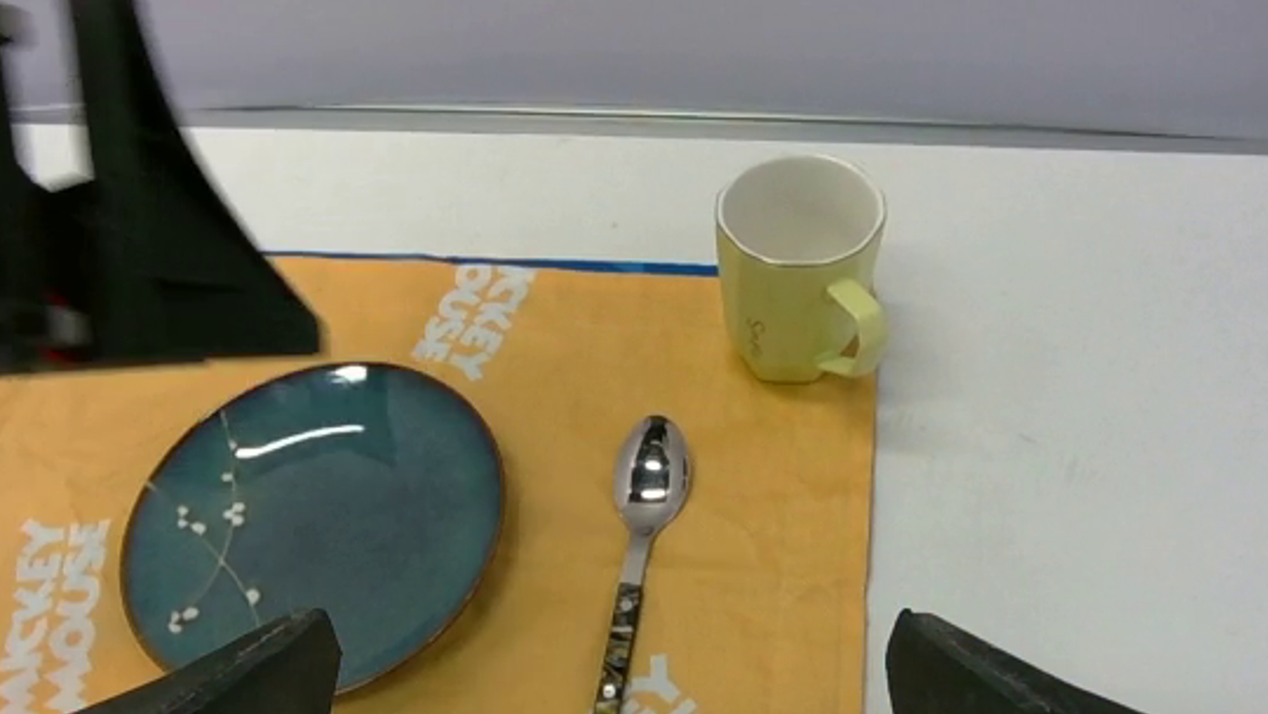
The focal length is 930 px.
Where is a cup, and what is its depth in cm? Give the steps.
Pixel: (797, 219)
Endpoints: (799, 156), (803, 381)
Size in pixels = sqrt((803 - 799)^2 + (381 - 156)^2) = 225 px
Actual size: about 12.0 cm
Depth = focal length * actual size / size in pixels = 930 * 12.0 / 225 = 49.6 cm
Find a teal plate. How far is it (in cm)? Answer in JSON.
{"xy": [339, 489], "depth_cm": 52.7}
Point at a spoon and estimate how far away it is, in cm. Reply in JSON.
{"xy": [651, 480], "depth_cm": 49.4}
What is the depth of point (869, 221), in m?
0.460
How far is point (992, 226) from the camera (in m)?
0.588
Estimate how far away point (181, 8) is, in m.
0.695
